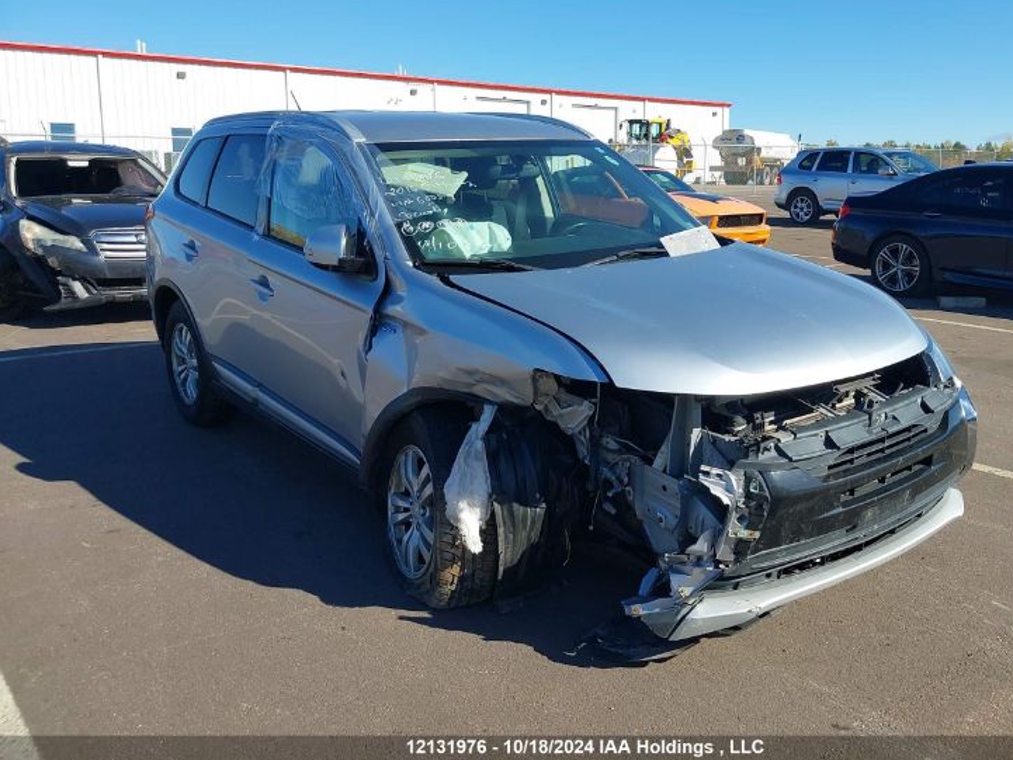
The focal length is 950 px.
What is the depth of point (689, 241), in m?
4.465
